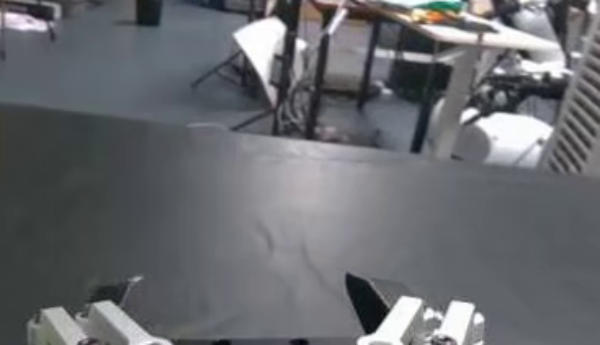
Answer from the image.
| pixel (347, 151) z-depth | 0.64 m |
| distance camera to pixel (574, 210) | 0.59 m |
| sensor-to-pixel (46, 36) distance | 4.07 m |
